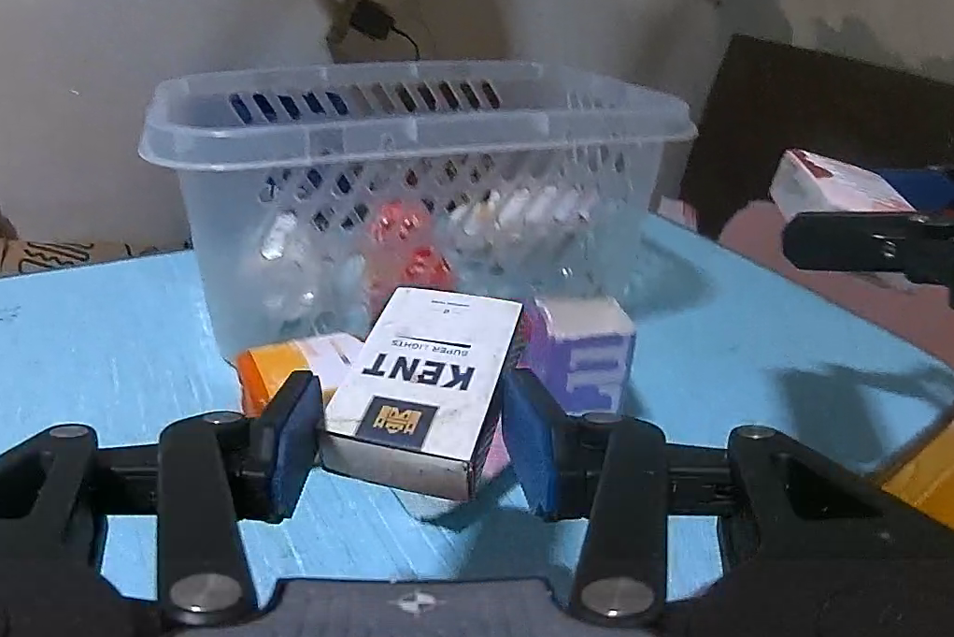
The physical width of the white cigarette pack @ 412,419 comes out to 3.2 centimetres.
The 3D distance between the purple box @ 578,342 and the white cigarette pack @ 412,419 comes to 14.9 centimetres.
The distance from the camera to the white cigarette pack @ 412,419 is 13.8 centimetres.
